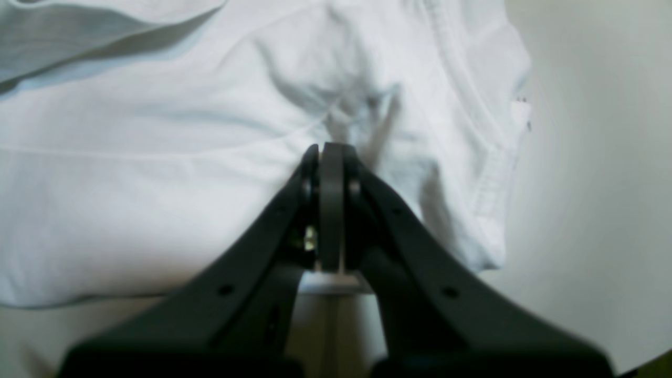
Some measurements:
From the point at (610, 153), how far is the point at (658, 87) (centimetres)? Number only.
4.2
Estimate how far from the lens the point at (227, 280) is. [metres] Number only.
0.061
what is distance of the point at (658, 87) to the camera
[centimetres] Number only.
13.2
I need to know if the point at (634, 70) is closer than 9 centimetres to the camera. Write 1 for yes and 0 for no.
0
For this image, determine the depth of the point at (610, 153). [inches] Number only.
5.0
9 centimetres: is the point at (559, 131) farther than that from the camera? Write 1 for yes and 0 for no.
1
